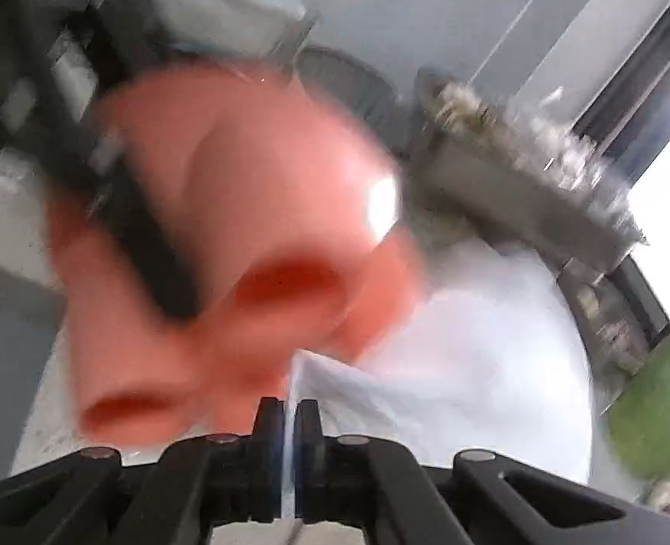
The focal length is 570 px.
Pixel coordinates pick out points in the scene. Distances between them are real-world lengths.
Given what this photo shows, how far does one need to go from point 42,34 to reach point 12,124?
3.1cm

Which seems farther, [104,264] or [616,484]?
[616,484]

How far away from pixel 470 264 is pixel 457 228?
0.057 m

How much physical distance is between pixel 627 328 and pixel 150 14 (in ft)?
1.896

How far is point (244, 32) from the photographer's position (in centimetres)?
60.9

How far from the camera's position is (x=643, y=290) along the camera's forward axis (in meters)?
0.662

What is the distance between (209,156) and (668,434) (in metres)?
0.397

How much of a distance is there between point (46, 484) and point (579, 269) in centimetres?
65.3

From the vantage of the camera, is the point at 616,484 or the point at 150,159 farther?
the point at 616,484

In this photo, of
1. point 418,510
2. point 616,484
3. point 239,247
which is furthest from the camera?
point 616,484

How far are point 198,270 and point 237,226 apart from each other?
1.6 centimetres

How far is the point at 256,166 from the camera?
144 millimetres

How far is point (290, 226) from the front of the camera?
139 mm

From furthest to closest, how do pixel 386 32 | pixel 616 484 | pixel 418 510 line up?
pixel 386 32 > pixel 616 484 > pixel 418 510

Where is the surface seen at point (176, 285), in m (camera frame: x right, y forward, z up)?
(-0.041, 0.144, -0.003)

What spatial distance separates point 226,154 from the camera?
14.5cm

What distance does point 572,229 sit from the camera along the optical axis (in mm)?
605

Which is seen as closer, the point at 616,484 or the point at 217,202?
the point at 217,202

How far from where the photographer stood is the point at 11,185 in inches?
16.62

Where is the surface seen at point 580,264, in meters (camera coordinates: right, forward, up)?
(0.291, 0.629, 0.010)

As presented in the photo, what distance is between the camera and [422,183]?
633 millimetres

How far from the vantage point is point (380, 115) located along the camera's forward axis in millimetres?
778

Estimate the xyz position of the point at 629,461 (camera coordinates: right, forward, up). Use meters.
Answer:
(0.248, 0.410, -0.154)
